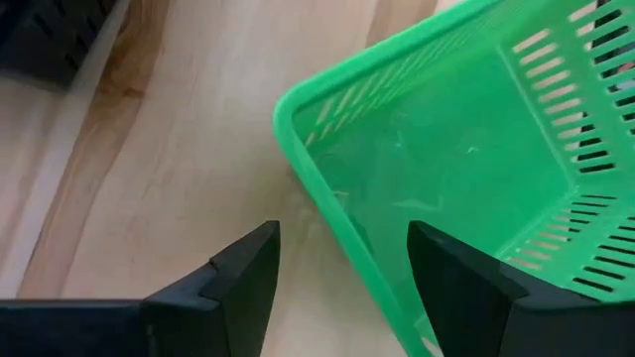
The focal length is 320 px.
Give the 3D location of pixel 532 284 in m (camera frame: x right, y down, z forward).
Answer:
(0.042, 0.021, 0.063)

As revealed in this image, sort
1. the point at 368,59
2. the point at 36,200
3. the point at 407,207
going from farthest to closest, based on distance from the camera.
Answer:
the point at 407,207 > the point at 36,200 > the point at 368,59

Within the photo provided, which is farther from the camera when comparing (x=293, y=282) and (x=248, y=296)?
(x=293, y=282)

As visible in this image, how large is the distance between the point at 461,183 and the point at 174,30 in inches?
6.05

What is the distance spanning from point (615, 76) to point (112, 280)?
0.808 ft

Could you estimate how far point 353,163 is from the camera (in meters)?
0.151

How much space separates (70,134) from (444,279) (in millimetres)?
136

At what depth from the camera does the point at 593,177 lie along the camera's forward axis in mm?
185

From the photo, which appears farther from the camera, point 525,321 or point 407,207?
point 407,207

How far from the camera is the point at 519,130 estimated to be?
0.184 metres

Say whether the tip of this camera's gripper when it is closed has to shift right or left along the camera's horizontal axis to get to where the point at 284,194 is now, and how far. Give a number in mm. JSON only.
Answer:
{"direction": "left", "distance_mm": 25}

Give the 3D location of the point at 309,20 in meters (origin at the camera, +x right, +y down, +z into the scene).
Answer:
(-0.005, -0.077, 0.152)

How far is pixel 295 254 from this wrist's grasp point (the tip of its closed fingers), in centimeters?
3.8

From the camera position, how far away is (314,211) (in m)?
0.143

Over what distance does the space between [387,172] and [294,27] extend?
0.081m

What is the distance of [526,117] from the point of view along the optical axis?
0.610 feet

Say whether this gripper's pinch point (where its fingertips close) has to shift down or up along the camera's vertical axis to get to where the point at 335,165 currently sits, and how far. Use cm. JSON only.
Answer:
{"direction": "up", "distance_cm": 2.6}

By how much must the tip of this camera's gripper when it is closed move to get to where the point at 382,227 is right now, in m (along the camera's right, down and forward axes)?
(0.020, 0.003, 0.043)

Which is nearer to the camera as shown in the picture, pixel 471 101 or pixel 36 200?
pixel 36 200

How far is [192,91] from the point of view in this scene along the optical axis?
0.133 m

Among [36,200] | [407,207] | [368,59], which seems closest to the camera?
[368,59]

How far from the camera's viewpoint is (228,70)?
0.454ft

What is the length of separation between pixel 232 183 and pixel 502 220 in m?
0.143

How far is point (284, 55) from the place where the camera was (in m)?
0.147

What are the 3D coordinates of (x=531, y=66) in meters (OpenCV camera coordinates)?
(0.121, -0.065, 0.182)

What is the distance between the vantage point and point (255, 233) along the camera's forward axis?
0.092 meters

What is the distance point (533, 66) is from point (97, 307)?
0.221m
